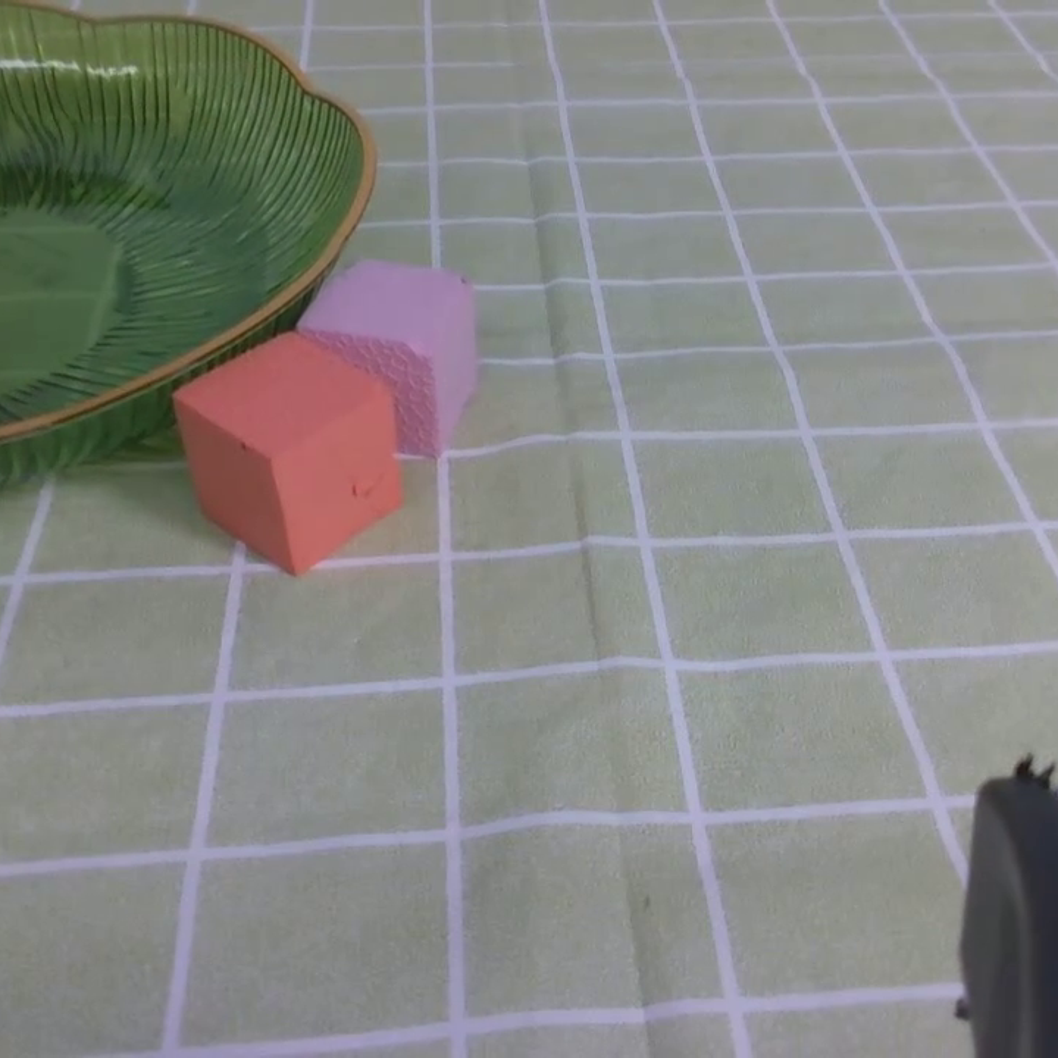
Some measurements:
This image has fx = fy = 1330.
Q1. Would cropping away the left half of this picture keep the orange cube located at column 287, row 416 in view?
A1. no

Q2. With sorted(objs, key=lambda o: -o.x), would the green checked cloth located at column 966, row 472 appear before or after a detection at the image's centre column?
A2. before

